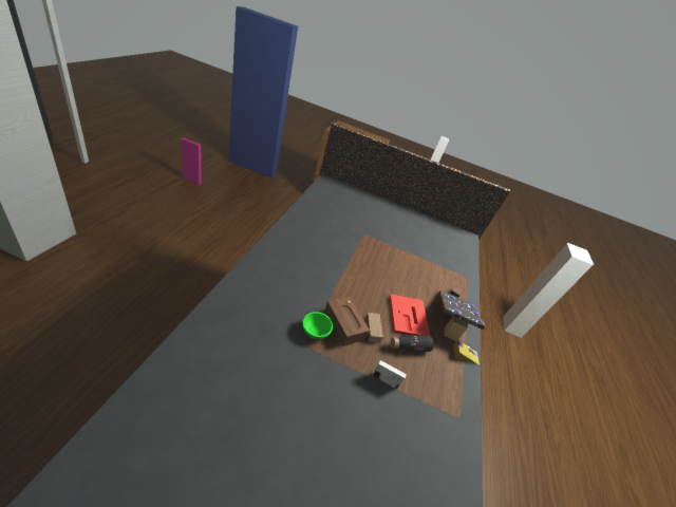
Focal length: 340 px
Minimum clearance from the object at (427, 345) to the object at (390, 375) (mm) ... 88
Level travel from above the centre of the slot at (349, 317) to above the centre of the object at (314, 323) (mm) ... 91
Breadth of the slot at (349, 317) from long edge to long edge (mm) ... 37
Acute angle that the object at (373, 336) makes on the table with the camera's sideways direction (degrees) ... 89
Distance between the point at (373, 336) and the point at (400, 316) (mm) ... 146
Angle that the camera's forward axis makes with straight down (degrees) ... 51
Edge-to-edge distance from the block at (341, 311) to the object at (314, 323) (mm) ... 12
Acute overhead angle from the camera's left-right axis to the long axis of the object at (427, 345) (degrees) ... 8
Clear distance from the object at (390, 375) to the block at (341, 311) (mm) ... 94
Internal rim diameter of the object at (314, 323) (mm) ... 76
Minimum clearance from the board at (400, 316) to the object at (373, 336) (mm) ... 48
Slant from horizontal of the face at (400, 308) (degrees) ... 1
